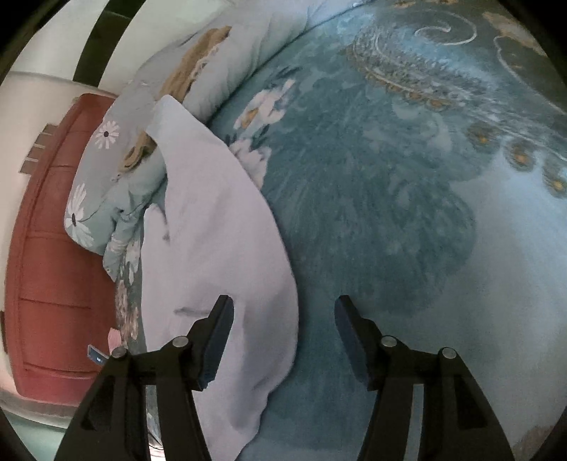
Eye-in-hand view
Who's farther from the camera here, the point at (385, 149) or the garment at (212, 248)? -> garment at (212, 248)
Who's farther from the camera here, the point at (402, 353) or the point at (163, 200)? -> point at (163, 200)
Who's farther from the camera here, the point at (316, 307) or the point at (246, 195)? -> point at (246, 195)
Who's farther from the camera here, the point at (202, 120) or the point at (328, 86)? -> point at (202, 120)
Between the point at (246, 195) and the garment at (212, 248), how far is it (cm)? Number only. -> 6
